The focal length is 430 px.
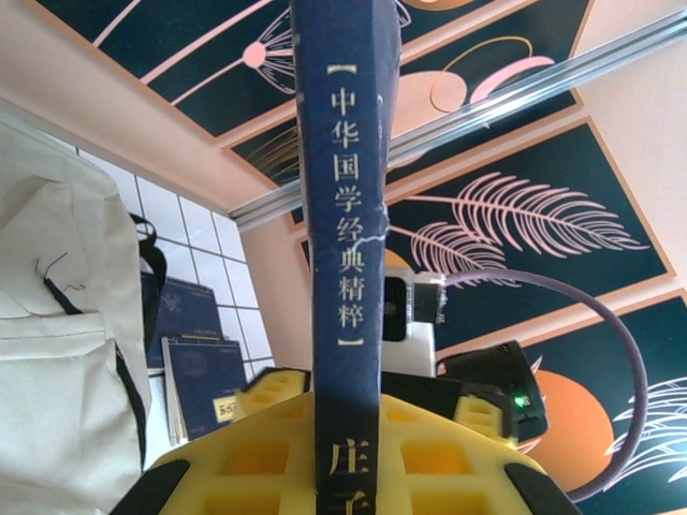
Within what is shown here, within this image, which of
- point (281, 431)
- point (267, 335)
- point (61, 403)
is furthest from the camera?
point (267, 335)

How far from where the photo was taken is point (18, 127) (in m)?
0.450

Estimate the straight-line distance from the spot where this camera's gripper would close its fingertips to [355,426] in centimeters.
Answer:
3.7

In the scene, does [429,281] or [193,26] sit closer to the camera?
[429,281]

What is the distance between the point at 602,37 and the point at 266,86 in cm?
61.5

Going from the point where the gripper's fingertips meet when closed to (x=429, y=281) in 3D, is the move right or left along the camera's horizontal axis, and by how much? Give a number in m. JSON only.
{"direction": "right", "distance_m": 0.050}

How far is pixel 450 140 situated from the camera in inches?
34.16

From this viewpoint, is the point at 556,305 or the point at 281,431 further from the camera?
the point at 556,305

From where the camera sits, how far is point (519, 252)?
0.799m

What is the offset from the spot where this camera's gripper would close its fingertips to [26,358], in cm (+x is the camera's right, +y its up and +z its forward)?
(-26.0, -4.7, 25.1)

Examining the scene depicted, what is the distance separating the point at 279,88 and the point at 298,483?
2.057 ft

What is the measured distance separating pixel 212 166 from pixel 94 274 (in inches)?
13.70

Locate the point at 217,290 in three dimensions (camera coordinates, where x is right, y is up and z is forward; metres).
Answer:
(-0.214, -0.052, 0.731)

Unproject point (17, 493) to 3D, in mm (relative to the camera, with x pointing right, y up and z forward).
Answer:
(-232, -167, 302)

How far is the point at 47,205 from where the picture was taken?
0.412m

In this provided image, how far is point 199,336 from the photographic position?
2.017 feet

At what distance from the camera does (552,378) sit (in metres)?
0.741

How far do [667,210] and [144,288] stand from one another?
0.859 m

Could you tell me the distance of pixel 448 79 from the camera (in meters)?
0.730

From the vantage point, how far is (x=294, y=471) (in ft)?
0.206

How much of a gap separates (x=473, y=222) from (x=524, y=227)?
9.3cm

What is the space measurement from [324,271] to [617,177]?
893mm

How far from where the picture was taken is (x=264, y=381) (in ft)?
0.759

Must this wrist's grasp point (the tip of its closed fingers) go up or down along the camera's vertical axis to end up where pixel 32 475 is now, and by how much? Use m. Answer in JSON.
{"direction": "down", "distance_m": 0.129}

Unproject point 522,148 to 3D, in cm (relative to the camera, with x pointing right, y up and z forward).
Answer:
(35.4, 21.8, 82.6)

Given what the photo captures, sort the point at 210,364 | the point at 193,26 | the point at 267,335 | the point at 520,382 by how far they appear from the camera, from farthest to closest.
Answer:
1. the point at 267,335
2. the point at 210,364
3. the point at 193,26
4. the point at 520,382

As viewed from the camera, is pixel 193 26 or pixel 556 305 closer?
pixel 193 26
